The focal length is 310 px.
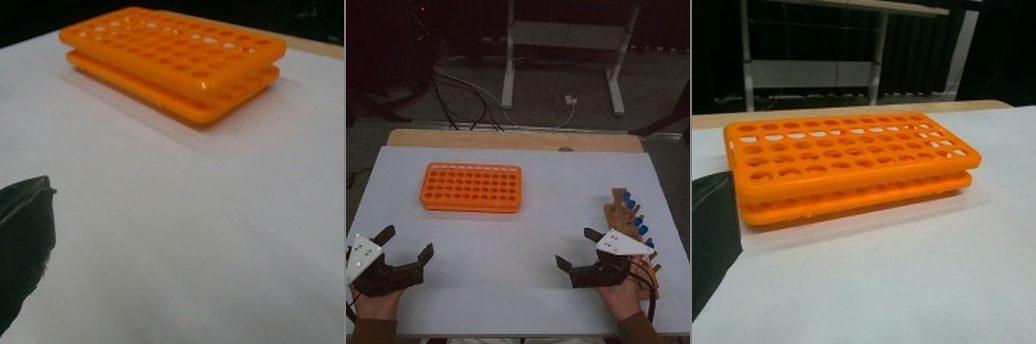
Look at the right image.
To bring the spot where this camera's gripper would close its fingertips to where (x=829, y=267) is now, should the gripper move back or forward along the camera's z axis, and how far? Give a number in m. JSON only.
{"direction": "forward", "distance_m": 0.125}

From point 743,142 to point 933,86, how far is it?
2.641 metres

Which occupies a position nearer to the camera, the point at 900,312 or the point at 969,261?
the point at 900,312

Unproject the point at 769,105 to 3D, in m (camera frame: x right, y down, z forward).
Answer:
(-0.624, -0.442, 2.059)

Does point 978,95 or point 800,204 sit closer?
point 800,204

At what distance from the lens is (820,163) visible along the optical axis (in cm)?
27.4

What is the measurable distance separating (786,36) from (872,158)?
1.867m

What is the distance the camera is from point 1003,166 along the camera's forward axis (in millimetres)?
419

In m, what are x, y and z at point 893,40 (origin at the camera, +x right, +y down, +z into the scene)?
(0.217, -0.976, 2.315)

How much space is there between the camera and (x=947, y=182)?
324 millimetres

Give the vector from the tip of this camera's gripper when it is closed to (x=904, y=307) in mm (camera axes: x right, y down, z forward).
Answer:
(20, 87, 102)

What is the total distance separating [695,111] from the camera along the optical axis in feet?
5.328

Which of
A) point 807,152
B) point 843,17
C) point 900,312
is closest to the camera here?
point 900,312

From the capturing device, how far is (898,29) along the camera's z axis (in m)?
2.288

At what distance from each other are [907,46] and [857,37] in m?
0.450

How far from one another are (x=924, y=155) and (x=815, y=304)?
0.583ft

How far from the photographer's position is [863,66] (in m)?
1.893

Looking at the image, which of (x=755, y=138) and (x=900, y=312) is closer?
(x=900, y=312)

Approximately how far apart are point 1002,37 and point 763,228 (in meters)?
1.467

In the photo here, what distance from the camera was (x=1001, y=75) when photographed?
56.04 inches

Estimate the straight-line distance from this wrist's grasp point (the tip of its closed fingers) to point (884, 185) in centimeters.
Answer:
18.2

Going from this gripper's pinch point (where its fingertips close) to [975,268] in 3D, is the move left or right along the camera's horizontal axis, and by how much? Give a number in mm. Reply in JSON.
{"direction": "right", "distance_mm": 82}

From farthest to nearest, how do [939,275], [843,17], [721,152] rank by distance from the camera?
1. [843,17]
2. [721,152]
3. [939,275]

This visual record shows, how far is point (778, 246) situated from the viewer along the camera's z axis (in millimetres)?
250

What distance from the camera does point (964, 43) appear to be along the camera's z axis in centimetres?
265.4

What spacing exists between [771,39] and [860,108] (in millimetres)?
1542

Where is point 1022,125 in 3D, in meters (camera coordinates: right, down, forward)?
(0.289, -0.085, 0.570)
